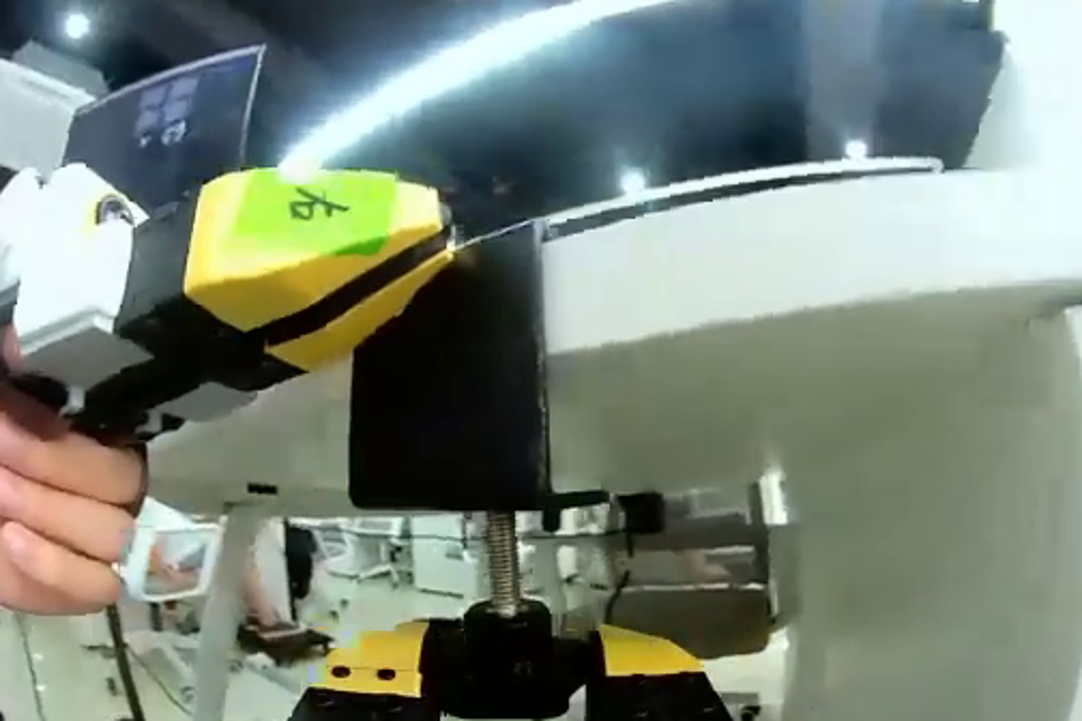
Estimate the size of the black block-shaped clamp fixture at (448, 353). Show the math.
Real span ≈ 4.8 cm
Endpoints: (448, 267), (448, 509)
Span in the image = 509 − 267 = 242 px
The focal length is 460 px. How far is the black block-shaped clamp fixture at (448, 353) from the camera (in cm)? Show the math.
Depth = focal length × real span ÷ span in the image = 460 × 4.8 ÷ 242 = 9.1 cm
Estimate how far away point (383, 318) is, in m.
0.092
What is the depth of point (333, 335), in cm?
9.1
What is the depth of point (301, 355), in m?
0.094
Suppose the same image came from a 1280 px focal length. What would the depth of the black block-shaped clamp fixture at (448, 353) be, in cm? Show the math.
Depth = focal length × real span ÷ span in the image = 1280 × 4.8 ÷ 242 = 25.4 cm
